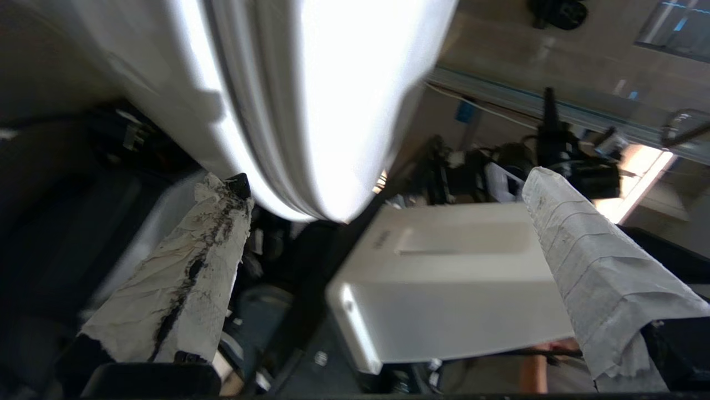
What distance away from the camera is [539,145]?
0.60 meters

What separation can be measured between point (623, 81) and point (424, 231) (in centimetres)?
117.5

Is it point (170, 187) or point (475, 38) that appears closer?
point (170, 187)

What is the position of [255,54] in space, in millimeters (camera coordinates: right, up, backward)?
(-37, 55, -131)

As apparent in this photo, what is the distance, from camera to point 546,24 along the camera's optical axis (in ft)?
3.88

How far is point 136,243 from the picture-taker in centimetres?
36.1

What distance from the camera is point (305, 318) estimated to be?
0.37 m

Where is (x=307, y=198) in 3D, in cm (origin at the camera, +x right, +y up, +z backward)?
(-3.0, 0.4, -22.1)

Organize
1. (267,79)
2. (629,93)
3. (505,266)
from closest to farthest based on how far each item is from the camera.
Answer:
1. (267,79)
2. (505,266)
3. (629,93)

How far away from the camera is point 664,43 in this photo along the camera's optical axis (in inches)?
43.65

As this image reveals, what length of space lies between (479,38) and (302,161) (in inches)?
50.37

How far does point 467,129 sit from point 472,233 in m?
0.83

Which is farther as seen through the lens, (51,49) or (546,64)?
(546,64)

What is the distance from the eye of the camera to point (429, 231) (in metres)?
0.44

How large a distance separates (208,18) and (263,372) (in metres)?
0.29

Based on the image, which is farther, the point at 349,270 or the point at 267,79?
the point at 349,270

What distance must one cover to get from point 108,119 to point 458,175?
546 millimetres

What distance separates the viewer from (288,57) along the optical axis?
130 millimetres

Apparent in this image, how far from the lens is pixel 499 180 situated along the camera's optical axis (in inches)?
25.23

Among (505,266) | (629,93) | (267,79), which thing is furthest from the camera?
(629,93)

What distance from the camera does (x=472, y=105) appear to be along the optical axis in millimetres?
1114

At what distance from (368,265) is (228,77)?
298 millimetres

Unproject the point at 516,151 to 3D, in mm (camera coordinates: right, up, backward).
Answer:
(284, 94, -637)
